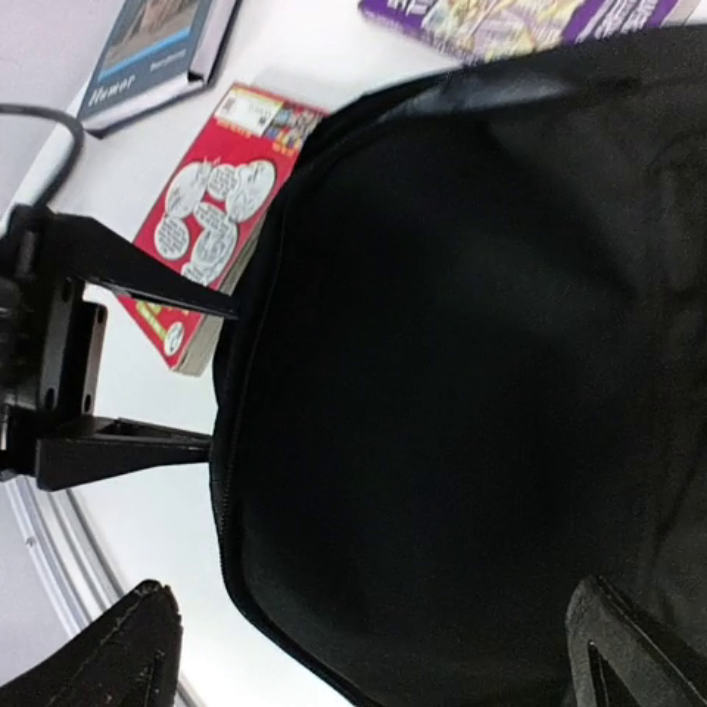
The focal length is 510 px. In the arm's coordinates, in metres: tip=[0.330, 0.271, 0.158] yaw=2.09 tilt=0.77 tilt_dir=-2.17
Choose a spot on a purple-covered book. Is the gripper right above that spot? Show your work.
Purple-covered book: pixel (479, 30)
Spot straight below the gripper: (494, 530)
Error right in the picture ≈ 0.012 m (as if seen from straight overhead; perspective puts the point's pixel left of the landing spot)
Error up in the picture ≈ 0.279 m
Picture right, in the arm's axes = (cos(yaw), sin(yaw)) = (cos(2.09), sin(2.09)) = (-0.496, 0.868)
Picture up, in the arm's axes = (-sin(yaw), cos(yaw)) = (-0.868, -0.496)
Move = error right × picture right + error up × picture up = 0.012 × (-0.496, 0.868) + 0.279 × (-0.868, -0.496) = (-0.248, -0.128) m
New position = tip + move = (0.330, 0.271) + (-0.248, -0.128) = (0.082, 0.143) m
Length of the move = √((-0.248)² + (-0.128)²) = 0.279 m
Lined up (within 0.02 m)? 0.279 ≥ 0.02, so no
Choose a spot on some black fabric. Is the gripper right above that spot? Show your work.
Black fabric: pixel (541, 349)
Spot straight below the gripper: (494, 530)
Error right in the picture ≈ 0.023 m
Error up in the picture ≈ 0.074 m
Picture right, in the arm's axes = (cos(yaw), sin(yaw)) = (cos(2.09), sin(2.09)) = (-0.496, 0.868)
Picture up, in the arm's axes = (-sin(yaw), cos(yaw)) = (-0.868, -0.496)
Move = error right × picture right + error up × picture up = 0.023 × (-0.496, 0.868) + 0.074 × (-0.868, -0.496) = (-0.076, -0.017) m
New position = tip + move = (0.330, 0.271) + (-0.076, -0.017) = (0.254, 0.254) m
Length of the move = √((-0.076)² + (-0.017)²) = 0.078 m
Lined up (within 0.02 m)? 0.078 ≥ 0.02, so no
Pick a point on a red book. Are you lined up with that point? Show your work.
Red book: pixel (201, 229)
Spot straight below the gripper: (494, 530)
Error right in the picture ≈ -0.195 m
Error up in the picture ≈ 0.186 m
Picture right, in the arm's axes = (cos(yaw), sin(yaw)) = (cos(2.09), sin(2.09)) = (-0.496, 0.868)
Picture up, in the arm's axes = (-sin(yaw), cos(yaw)) = (-0.868, -0.496)
Move = error right × picture right + error up × picture up = -0.195 × (-0.496, 0.868) + 0.186 × (-0.868, -0.496) = (-0.065, -0.262) m
New position = tip + move = (0.330, 0.271) + (-0.065, -0.262) = (0.265, 0.009) m
Length of the move = √((-0.065)² + (-0.262)²) = 0.270 m
Lined up (within 0.02 m)? 0.270 ≥ 0.02, so no
